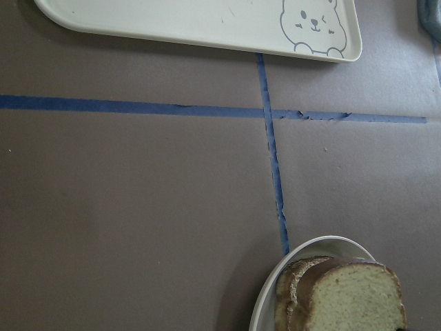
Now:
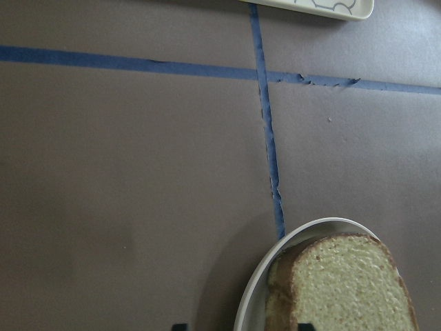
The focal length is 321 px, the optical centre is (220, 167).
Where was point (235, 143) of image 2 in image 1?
[246, 172]
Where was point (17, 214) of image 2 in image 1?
[75, 235]
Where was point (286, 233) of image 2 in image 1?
[290, 249]
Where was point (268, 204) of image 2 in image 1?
[274, 224]
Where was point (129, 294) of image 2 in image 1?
[162, 302]
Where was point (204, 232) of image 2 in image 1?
[222, 249]
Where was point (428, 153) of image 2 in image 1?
[414, 176]
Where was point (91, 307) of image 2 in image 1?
[132, 313]
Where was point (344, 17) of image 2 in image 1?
[337, 60]
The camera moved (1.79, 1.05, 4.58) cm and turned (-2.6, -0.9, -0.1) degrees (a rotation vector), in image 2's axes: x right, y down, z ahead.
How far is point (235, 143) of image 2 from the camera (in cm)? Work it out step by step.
Same point in image 1: (246, 172)
Lens distortion: small
Corrected for the turn = (246, 172) rotated by (2.6, 0.9, 0.1) degrees = (251, 157)
Disparity in x = 251 - 235 = 16 px
Pixels from centre = 251 - 220 = 31 px
Depth = (focal length · move right - pixels from centre · move ahead) / disparity = (321 · 1.79 - 31 · 4.58) / 16 = (574.59 - 141.98) / 16 = 432.61 / 16 = 27.0 cm
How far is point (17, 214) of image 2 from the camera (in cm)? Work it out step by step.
Same point in image 1: (75, 235)
Lens distortion: small
Corrected for the turn = (75, 235) rotated by (2.6, 0.9, 0.1) degrees = (82, 219)
Disparity in x = 82 - 17 = 65 px
Pixels from centre = 82 - 220 = -138 px
Depth = (focal length · move right - pixels from centre · move ahead) / disparity = (321 · 1.79 - (-138) · 4.58) / 65 = (574.59 - (-632.04)) / 65 = 1206.63 / 65 = 18.6 cm
